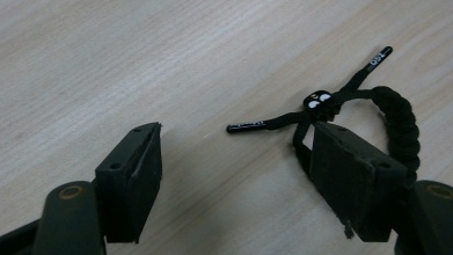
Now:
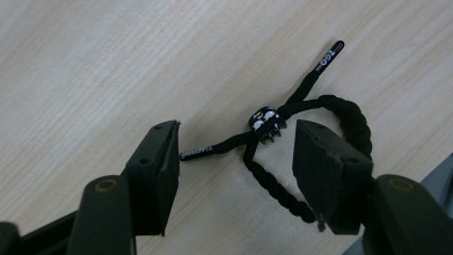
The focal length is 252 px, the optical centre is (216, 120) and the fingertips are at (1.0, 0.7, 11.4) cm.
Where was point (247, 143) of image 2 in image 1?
[299, 122]
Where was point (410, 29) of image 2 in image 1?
[447, 51]
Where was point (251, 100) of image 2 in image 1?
[304, 86]
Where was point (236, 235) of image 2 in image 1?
[272, 229]
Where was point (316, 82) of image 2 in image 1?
[365, 81]
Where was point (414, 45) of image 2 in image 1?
[450, 66]
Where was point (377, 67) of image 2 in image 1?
[418, 79]
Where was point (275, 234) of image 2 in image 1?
[312, 234]
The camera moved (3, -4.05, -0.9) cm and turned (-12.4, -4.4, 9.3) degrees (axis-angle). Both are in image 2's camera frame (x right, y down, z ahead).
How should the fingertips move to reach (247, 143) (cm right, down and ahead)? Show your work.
Same point in image 1: (299, 122)
Lens distortion: small
Without the rotation = (299, 122) rotated by (12.4, 4.4, -9.3) degrees = (318, 50)
Shift in y = 50 - 143 = -93 px
Pixels from centre = 50 - 120 = -70 px
Depth = (focal length × move down - pixels from centre × move ahead) / shift = (252 × (-4.05) - (-70) × (-0.9)) / (-93) = (-1020.6 - 63) / (-93) = -1083.6 / (-93) = 11.7 cm
Right of the camera = (x - centre x) × depth / focal length = (247 - 216) × 11.7 / 252 = 1.4 cm
Down from the camera = (y - centre y) × depth / focal length = (143 - 120) × 11.7 / 252 = 1.1 cm
From the fingertips = (right, down, depth) - fingertips = (1.4, 1.1, 11.7) - (1.0, 0.7, 11.4) = (0.4, 0.4, 0.3) cm
Between the fingers? yes
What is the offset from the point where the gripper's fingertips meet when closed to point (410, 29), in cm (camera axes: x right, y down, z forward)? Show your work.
Same point in image 1: (447, 51)
Lens distortion: small
Without the rotation = (447, 51) rotated by (12.4, 4.4, -9.3) degrees = (493, -69)
Shift in y = -69 - 29 = -98 px
Pixels from centre = -69 - 120 = -189 px
Depth = (focal length × move down - pixels from centre × move ahead) / shift = (252 × (-4.05) - (-189) × (-0.9)) / (-98) = (-1020.6 - 170.1) / (-98) = -1190.7 / (-98) = 12.2 cm
Right of the camera = (x - centre x) × depth / focal length = (410 - 216) × 12.2 / 252 = 9.4 cm
Down from the camera = (y - centre y) × depth / focal length = (29 - 120) × 12.2 / 252 = -4.4 cm
From the fingertips = (right, down, depth) - fingertips = (9.4, -4.4, 12.2) - (1.0, 0.7, 11.4) = (8.4, -5.1, 0.8) cm
Between the fingers? no
